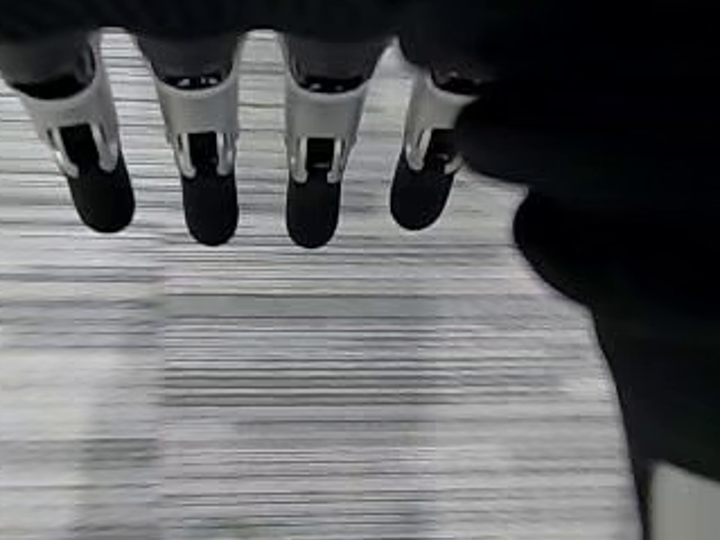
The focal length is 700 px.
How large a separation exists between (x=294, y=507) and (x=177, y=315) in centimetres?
20.7

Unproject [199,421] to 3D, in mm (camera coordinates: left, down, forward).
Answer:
(145, 136, 618)

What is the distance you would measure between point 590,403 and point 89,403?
47.1cm

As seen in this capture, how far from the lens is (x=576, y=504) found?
659 mm

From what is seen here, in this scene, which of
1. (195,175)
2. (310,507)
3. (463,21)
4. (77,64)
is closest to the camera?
(463,21)

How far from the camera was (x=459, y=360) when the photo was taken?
2.223 feet

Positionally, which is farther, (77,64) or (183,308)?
(183,308)

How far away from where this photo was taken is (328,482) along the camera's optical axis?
0.624m

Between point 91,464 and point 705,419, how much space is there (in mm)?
611

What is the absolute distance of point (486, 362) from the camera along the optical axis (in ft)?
2.237

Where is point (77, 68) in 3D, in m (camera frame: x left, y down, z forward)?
(0.048, -0.033, 0.123)

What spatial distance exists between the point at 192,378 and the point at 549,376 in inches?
13.38

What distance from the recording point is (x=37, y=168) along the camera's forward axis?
2.163 feet

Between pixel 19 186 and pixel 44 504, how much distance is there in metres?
0.291

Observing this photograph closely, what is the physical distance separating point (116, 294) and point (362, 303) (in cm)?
22.8

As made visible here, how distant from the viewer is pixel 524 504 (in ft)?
2.132

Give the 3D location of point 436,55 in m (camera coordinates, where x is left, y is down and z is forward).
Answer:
(-0.007, -0.019, 0.068)

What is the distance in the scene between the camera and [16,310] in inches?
24.35

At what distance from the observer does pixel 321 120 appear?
154mm

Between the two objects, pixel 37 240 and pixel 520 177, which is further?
pixel 37 240

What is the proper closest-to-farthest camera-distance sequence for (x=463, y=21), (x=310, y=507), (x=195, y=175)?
1. (x=463, y=21)
2. (x=195, y=175)
3. (x=310, y=507)

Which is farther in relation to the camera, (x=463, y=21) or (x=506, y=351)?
(x=506, y=351)

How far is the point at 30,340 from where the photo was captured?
2.011ft
